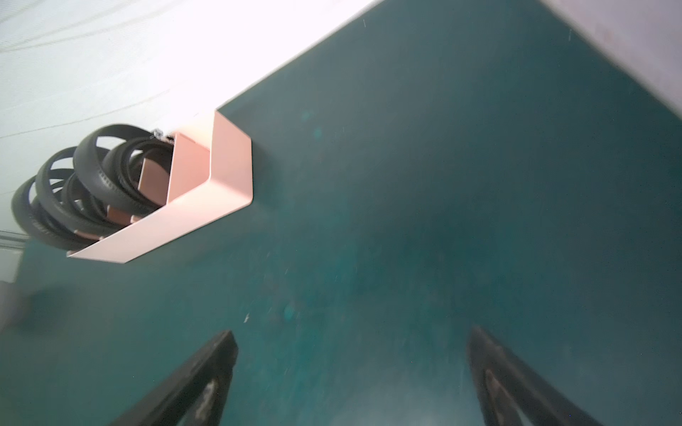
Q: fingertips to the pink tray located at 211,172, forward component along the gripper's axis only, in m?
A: 0.221 m
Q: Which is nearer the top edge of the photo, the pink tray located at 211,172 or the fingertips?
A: the pink tray located at 211,172
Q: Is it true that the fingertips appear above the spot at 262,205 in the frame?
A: no
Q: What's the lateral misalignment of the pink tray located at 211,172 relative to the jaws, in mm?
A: left 167 mm
